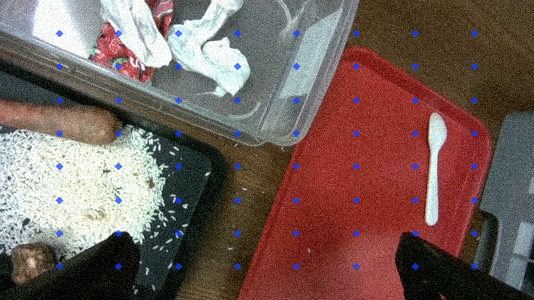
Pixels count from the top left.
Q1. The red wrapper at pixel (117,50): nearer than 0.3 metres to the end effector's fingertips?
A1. Yes.

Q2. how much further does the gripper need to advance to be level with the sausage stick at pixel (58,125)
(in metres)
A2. Something like 0.14 metres.

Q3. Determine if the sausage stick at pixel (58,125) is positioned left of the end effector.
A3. Yes.

